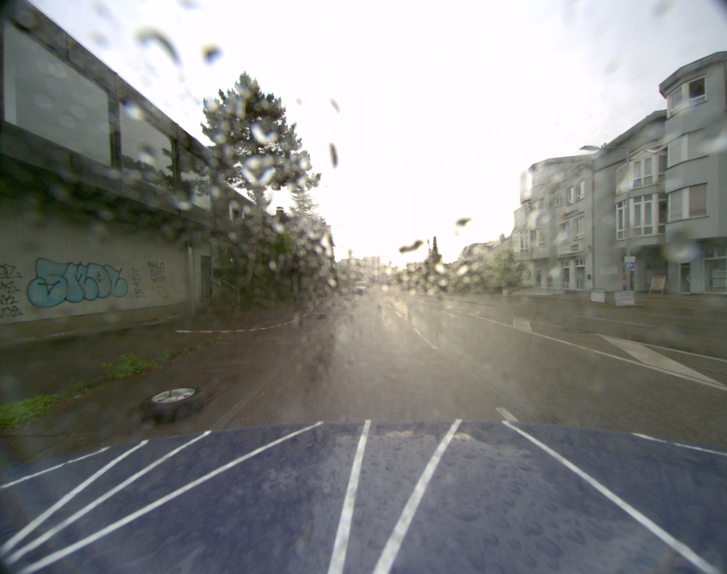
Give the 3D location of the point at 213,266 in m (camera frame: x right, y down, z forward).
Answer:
(-7.88, -1.07, 14.21)

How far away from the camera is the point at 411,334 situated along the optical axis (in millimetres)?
8787

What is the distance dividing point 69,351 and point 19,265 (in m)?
2.43

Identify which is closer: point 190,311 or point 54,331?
point 54,331

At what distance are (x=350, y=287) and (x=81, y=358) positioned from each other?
1736 inches

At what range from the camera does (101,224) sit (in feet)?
28.2

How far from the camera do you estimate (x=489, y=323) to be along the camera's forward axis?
10524mm

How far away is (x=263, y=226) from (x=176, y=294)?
6.43 meters

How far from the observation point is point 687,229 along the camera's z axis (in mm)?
13604

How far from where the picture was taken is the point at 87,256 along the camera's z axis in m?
8.17

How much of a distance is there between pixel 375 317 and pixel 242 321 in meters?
5.95

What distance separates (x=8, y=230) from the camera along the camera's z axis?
6405 millimetres

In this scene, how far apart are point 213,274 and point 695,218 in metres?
25.3

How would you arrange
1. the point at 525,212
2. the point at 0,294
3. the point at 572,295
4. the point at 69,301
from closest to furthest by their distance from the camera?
the point at 0,294 → the point at 69,301 → the point at 572,295 → the point at 525,212

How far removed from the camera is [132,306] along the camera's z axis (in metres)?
9.62

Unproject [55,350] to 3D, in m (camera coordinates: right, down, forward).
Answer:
(-7.18, 1.47, 6.40)

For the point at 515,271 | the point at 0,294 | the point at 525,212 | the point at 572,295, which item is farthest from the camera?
the point at 515,271

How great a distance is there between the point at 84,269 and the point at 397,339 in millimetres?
9488

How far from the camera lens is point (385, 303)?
2364cm

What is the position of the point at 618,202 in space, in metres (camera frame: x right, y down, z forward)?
(16.89, -5.59, 17.29)

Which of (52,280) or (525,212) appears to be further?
(525,212)

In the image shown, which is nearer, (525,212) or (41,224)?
(41,224)

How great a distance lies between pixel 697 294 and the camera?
14.8 metres
